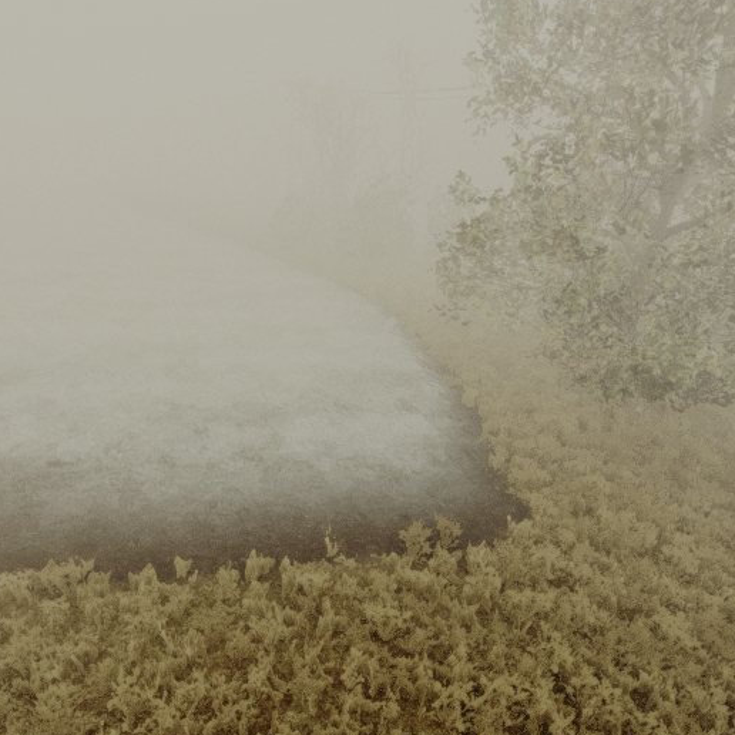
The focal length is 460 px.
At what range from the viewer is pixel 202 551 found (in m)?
7.47

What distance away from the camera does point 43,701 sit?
16.2 ft

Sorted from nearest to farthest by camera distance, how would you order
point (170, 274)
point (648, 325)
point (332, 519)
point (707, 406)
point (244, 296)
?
point (332, 519), point (648, 325), point (707, 406), point (244, 296), point (170, 274)

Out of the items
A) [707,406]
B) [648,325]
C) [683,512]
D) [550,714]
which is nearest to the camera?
[550,714]

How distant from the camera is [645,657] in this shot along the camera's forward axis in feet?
20.9

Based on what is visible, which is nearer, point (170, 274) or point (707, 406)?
point (707, 406)

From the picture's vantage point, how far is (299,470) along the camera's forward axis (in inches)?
392

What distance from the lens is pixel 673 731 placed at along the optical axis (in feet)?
18.1

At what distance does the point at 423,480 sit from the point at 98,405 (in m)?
8.49

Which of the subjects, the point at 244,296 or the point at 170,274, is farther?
the point at 170,274

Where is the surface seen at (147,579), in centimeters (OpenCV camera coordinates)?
(-332, 320, 665)

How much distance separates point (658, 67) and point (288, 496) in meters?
11.2

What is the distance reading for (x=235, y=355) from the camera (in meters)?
15.9

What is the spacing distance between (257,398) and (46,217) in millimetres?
33363

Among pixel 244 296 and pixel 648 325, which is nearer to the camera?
pixel 648 325

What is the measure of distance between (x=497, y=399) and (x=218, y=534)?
29.2ft

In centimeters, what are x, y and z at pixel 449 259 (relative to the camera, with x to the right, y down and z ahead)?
(268, -351, 1527)

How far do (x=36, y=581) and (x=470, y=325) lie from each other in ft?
54.8

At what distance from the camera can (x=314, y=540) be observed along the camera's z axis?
8011 mm
